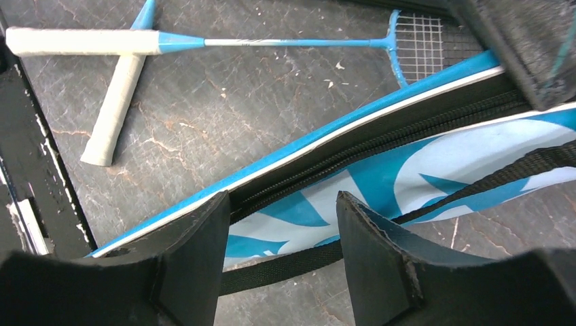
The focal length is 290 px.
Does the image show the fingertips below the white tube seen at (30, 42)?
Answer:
yes
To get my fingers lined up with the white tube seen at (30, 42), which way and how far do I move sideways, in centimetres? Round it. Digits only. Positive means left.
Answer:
+27
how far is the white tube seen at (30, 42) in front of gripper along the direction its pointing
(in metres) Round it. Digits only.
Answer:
0.22
